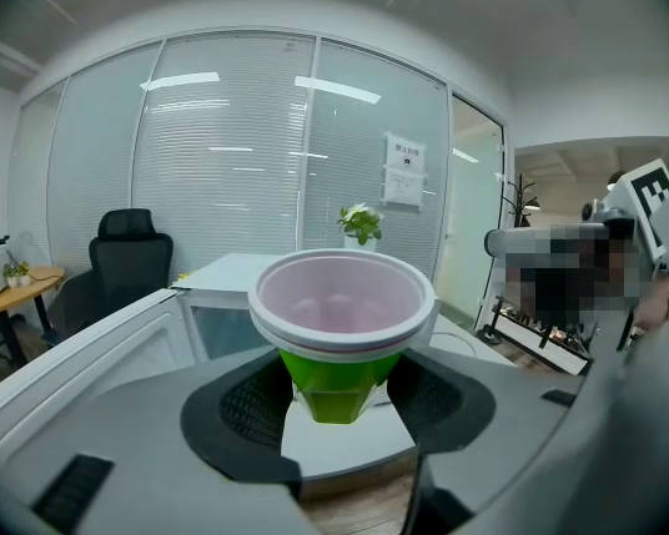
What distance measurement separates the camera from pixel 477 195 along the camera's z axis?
148.7 centimetres

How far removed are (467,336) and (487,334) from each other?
1.822 meters

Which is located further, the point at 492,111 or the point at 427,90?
the point at 492,111

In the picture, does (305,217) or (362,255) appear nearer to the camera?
(362,255)

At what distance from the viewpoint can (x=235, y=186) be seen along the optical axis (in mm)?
968

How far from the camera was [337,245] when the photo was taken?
1220mm

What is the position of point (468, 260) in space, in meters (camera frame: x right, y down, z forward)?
(1.362, -0.056, 1.674)

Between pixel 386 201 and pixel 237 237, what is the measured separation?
0.993 meters

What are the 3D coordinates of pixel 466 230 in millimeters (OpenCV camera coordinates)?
(1259, -340, 1556)

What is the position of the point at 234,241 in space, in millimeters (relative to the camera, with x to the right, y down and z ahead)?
(-608, -151, 1056)

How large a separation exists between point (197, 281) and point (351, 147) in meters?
1.157

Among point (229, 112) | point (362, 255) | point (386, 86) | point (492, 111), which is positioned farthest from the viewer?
point (492, 111)

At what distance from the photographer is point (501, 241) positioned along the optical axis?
126 mm

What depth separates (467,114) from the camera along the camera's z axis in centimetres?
121.9

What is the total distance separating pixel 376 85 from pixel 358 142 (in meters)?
0.495

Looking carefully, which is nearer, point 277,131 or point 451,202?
point 277,131

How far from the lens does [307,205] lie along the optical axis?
3.614ft

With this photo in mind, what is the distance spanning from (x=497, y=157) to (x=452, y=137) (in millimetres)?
845

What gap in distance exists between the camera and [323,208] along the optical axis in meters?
1.132

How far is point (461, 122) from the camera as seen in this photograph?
1229 millimetres

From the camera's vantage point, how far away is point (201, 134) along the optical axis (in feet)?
2.683

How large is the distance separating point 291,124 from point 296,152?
18.8 cm

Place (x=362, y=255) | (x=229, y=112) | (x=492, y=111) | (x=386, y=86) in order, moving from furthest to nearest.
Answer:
(x=492, y=111)
(x=386, y=86)
(x=229, y=112)
(x=362, y=255)
